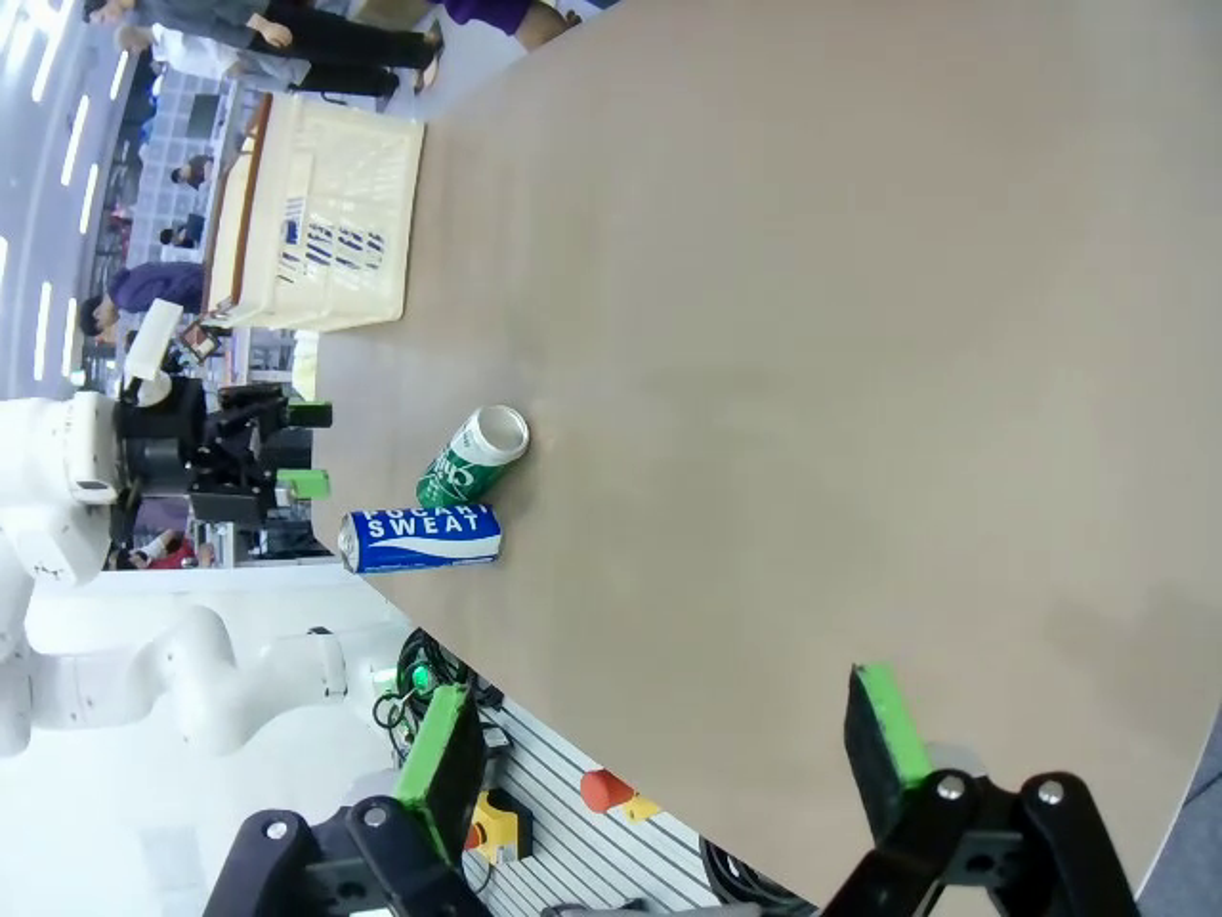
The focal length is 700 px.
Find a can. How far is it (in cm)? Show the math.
Location: (493, 438)
Edges: (451, 442), (493, 481)
Apparent size = sqrt((493 - 451)^2 + (481 - 442)^2) = 57 px
Real size: about 4.4 cm
Depth = focal length * real size / apparent size = 700 * 4.4 / 57 = 54.0 cm
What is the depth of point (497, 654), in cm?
56.9
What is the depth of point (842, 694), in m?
0.301
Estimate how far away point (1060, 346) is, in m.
0.216
